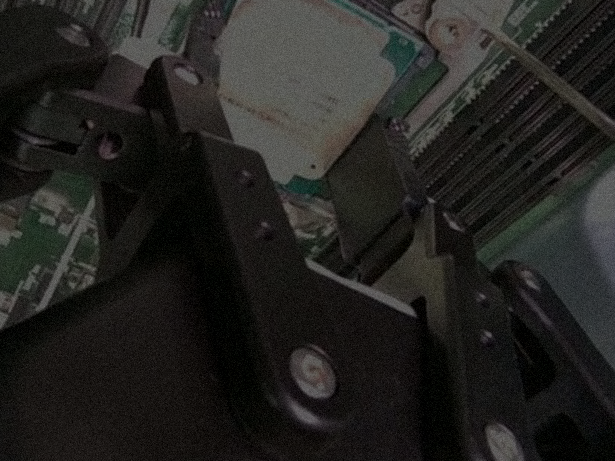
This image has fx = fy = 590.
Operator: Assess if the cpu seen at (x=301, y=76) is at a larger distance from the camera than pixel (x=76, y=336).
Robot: Yes
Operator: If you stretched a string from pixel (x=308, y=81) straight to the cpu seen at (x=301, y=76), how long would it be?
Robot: 2 mm
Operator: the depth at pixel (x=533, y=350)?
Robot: 119 mm
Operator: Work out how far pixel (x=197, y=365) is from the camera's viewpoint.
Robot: 69 mm
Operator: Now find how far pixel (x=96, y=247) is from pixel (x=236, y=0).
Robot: 101 mm
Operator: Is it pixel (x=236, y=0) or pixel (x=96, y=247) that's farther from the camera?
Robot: Pixel (x=96, y=247)
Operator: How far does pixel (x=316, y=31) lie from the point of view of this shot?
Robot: 138 mm
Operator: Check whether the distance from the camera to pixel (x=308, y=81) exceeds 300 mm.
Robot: No
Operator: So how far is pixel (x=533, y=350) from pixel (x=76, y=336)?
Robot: 89 mm
